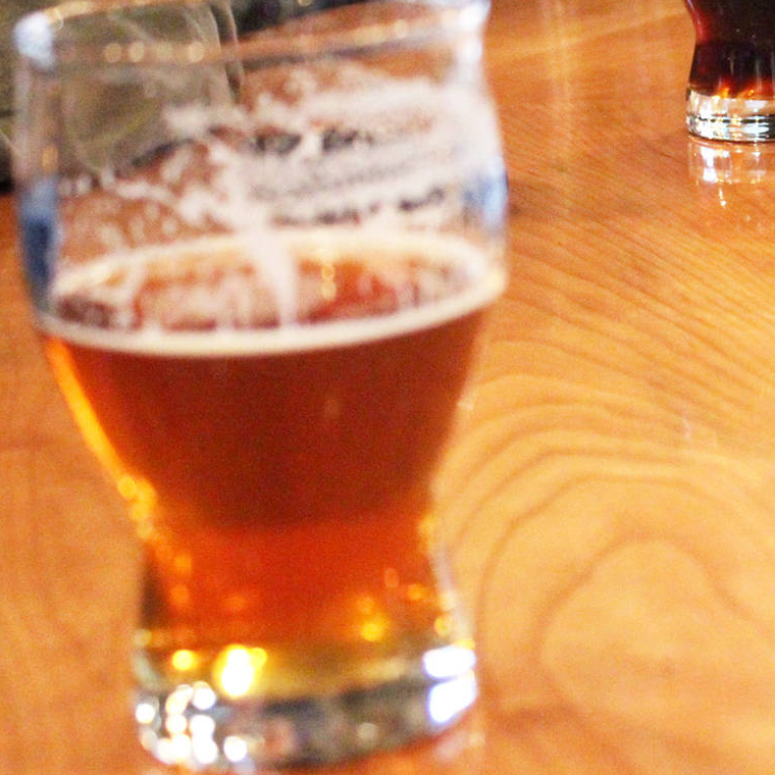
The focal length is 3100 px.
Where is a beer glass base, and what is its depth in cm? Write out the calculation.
Pixel: (305, 718)
Opposite edges: (142, 738), (472, 696)
Span in pixels = sqrt((472 - 142)^2 + (738 - 696)^2) = 333 px
Actual span: about 6.0 cm
Depth = focal length * actual span / span in pixels = 3100 * 6.0 / 333 = 55.9 cm
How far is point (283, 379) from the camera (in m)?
0.549
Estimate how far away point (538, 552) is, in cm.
64.4
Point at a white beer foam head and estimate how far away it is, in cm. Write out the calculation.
Pixel: (251, 288)
Opposite edges: (38, 317), (501, 275)
Span in pixels = sqrt((501 - 38)^2 + (317 - 275)^2) = 465 px
Actual span: about 8.3 cm
Depth = focal length * actual span / span in pixels = 3100 * 8.3 / 465 = 55.3 cm
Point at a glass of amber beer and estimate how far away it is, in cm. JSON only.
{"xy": [271, 336], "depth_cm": 54.7}
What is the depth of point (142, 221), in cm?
55.7
